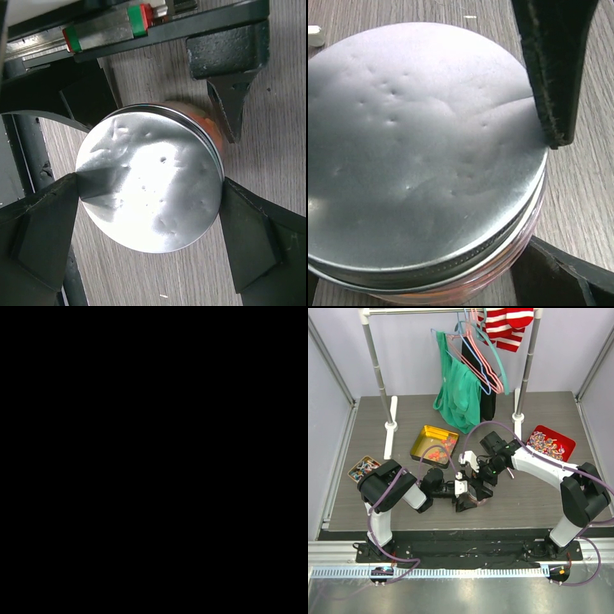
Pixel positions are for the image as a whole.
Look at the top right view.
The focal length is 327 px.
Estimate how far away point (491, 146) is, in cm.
8.0
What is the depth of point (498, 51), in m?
0.093
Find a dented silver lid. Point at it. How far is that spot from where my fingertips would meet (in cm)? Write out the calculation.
Where the fingertips would meet: pixel (416, 236), depth ~ 14.9 cm
Dented silver lid: pixel (399, 145), depth ~ 8.3 cm
Ahead = object depth - fingertip depth = 8.3 - 14.9 = -6.6 cm
Right of the fingertips ~ -0.3 cm
Down from the fingertips ~ -3.1 cm
Straight-line distance = sqrt(ahead**2 + right**2 + down**2) = sqrt((-6.6)**2 + (-0.3)**2 + (-3.1)**2) = 7.3 cm
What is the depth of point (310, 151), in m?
0.087
